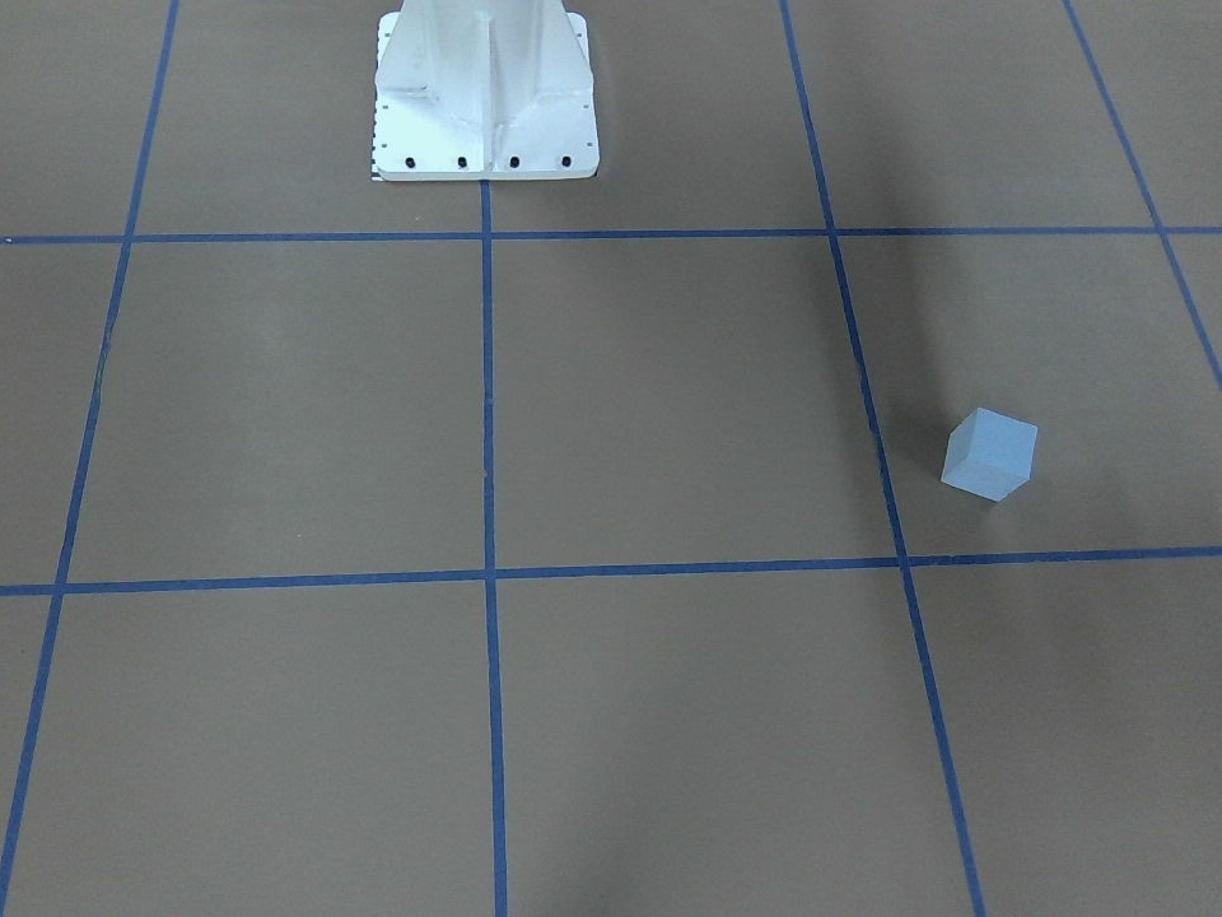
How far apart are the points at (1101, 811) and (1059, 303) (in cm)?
55.1
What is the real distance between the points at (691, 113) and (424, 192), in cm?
34.8
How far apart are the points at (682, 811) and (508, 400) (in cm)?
42.7
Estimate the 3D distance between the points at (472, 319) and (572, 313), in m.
0.109
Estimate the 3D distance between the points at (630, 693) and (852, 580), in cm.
24.4
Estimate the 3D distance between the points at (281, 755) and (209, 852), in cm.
9.1
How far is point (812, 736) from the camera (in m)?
0.784
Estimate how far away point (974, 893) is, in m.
0.736
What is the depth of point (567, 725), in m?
0.780
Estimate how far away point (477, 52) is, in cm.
94.1
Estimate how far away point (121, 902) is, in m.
0.706
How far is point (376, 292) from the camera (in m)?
0.961
